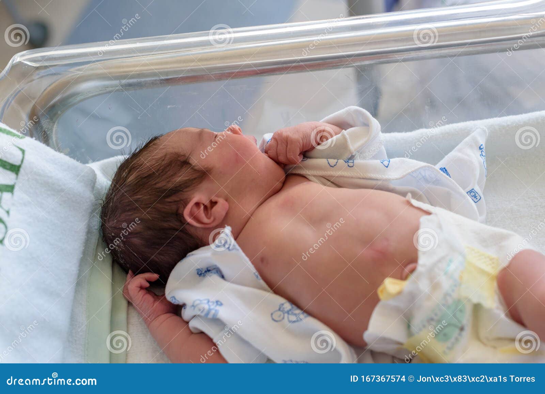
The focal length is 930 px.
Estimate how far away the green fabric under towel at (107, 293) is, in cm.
66.4
